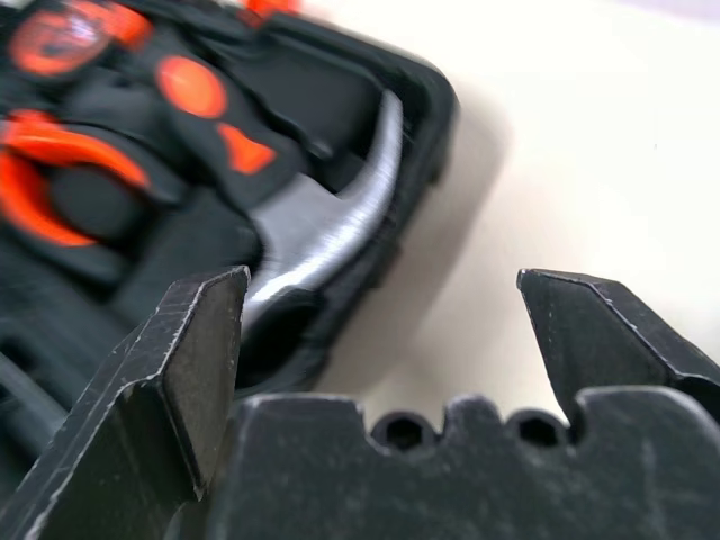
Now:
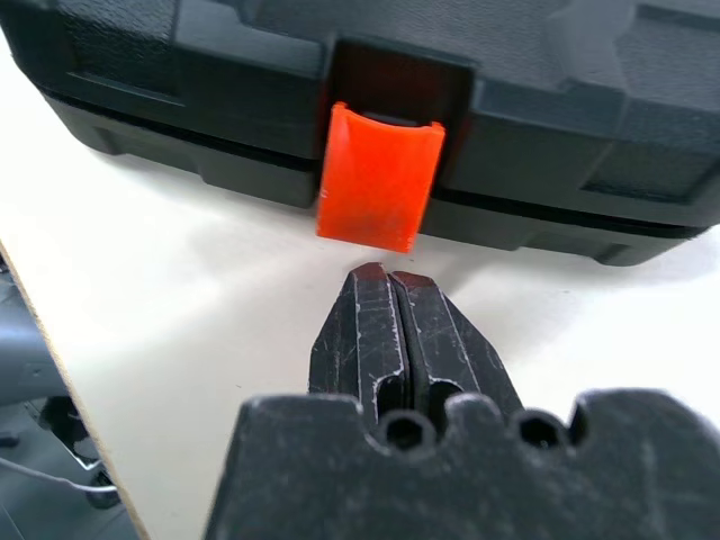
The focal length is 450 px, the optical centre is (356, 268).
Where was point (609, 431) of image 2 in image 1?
on the gripper
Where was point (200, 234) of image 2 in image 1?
out of view
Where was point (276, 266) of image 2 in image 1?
out of view
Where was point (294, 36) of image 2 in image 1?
out of view
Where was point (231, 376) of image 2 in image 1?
out of view
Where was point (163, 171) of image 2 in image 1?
out of view
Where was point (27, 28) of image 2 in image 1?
out of view
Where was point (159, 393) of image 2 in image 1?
out of view
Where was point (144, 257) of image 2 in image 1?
out of view
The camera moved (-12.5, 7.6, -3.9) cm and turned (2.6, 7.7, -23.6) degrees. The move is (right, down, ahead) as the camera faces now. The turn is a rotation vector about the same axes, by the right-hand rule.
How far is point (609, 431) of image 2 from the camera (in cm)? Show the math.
Same point in image 1: it moves with the camera, so can't triangulate
Depth ≈ 4.8 cm
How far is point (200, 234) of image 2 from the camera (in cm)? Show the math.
Same point in image 1: out of view, so can't triangulate
Depth ≈ 14.1 cm
